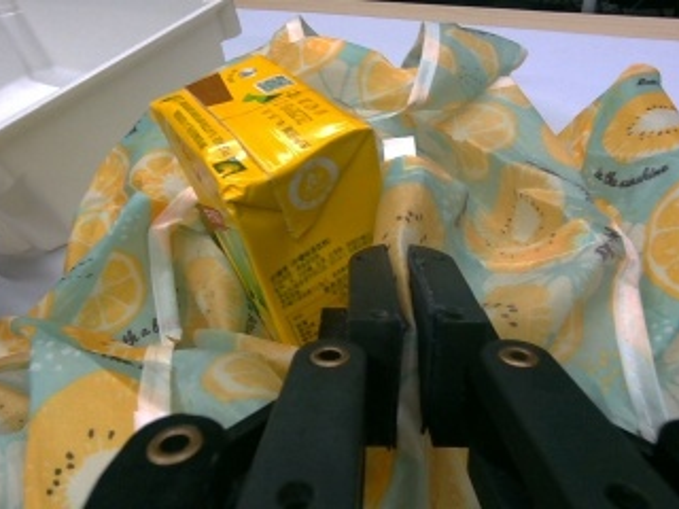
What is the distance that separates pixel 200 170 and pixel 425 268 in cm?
6.6

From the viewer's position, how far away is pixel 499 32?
371 millimetres

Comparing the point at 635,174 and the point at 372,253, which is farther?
the point at 635,174

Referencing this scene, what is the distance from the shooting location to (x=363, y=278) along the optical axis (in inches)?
3.58

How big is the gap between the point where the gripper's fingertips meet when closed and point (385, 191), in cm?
2.4

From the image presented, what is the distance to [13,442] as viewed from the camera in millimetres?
103

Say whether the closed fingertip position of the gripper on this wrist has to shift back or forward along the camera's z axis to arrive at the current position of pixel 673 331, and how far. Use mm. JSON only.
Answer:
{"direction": "forward", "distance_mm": 22}

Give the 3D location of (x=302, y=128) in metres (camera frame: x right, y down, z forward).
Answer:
(-0.009, -0.032, 0.116)

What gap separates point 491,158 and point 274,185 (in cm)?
10.9

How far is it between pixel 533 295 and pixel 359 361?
0.082m

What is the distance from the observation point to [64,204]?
0.253m

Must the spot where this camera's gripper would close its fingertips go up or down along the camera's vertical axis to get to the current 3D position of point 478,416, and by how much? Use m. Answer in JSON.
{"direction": "down", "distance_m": 0.019}

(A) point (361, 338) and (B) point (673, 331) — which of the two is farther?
(B) point (673, 331)

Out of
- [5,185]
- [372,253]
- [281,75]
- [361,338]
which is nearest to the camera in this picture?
[361,338]

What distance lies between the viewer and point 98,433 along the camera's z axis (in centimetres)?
8.2

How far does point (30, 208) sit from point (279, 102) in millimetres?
186

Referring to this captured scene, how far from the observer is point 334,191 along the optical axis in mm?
121

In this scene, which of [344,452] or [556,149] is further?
[556,149]

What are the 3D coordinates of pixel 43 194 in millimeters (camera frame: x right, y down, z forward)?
(-152, -31, 241)

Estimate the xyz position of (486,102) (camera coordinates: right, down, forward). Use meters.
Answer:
(0.065, -0.066, 0.199)

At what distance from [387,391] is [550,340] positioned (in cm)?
7.2

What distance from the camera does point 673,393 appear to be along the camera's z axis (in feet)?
0.436

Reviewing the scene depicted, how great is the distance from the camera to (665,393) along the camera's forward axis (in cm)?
13.4

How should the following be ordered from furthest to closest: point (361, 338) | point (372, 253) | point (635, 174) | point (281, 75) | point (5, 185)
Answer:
1. point (5, 185)
2. point (635, 174)
3. point (281, 75)
4. point (372, 253)
5. point (361, 338)

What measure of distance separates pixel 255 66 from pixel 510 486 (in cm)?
12.5

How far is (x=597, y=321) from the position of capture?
0.440 feet

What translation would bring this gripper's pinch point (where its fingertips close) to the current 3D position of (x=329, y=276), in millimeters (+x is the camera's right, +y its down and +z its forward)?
(-16, 0, 11)
